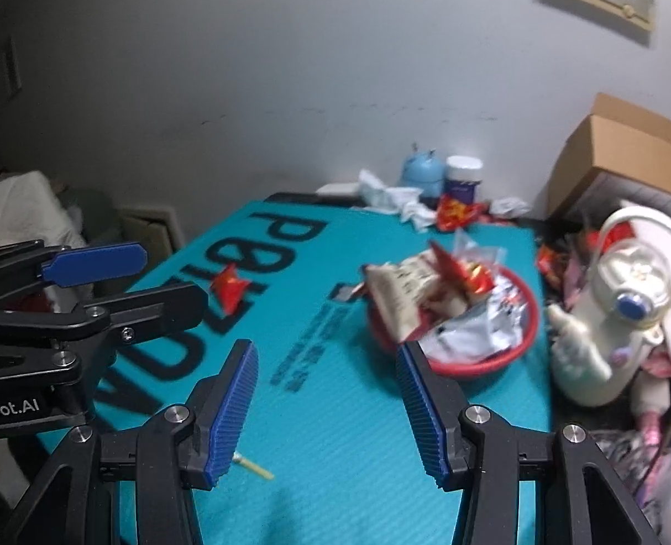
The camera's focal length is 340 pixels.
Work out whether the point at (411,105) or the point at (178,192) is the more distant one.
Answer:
the point at (178,192)
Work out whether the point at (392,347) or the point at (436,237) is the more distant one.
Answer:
the point at (436,237)
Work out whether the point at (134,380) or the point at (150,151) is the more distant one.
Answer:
the point at (150,151)
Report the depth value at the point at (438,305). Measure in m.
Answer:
0.295m
